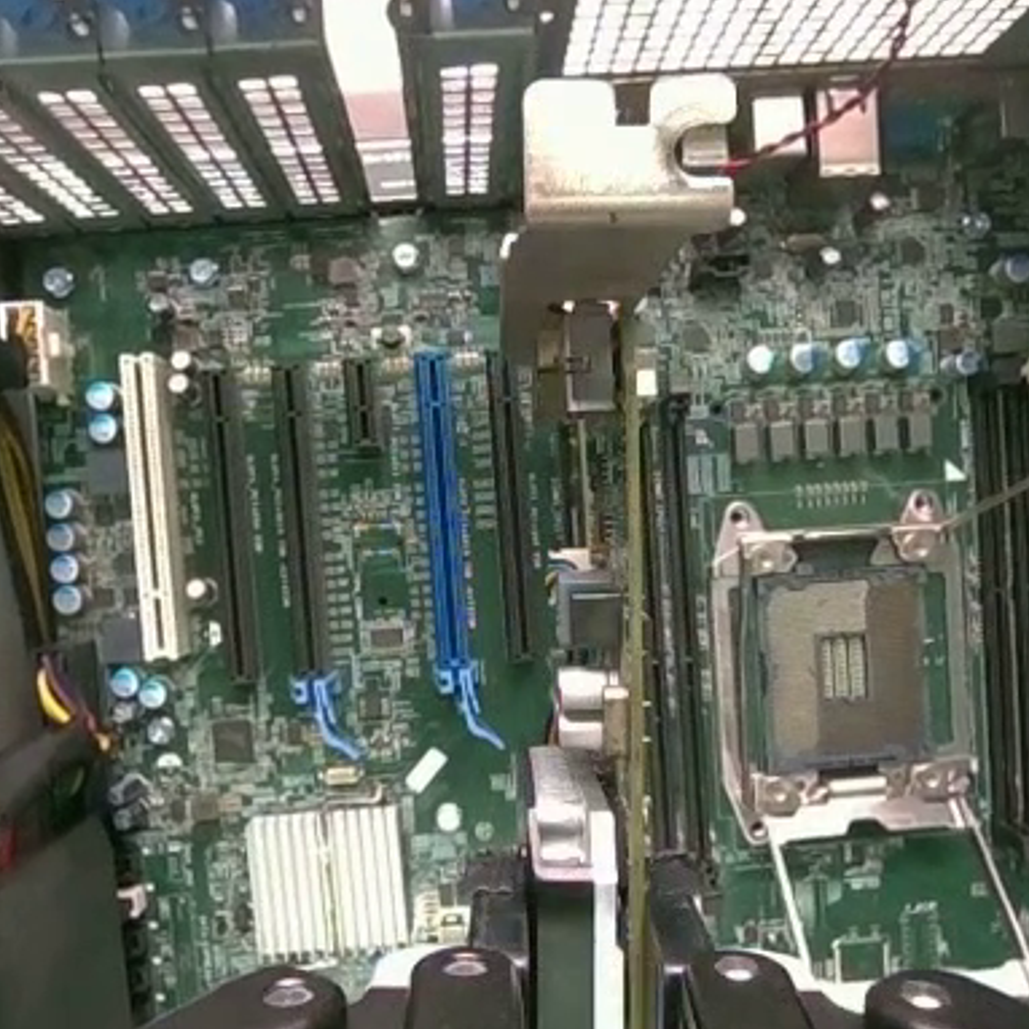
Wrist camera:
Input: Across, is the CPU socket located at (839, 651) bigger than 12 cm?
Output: no
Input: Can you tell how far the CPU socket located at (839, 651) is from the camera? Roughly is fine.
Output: Looks like 32 cm.
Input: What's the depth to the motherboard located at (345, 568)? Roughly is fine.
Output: Roughly 31 cm from the viewpoint.
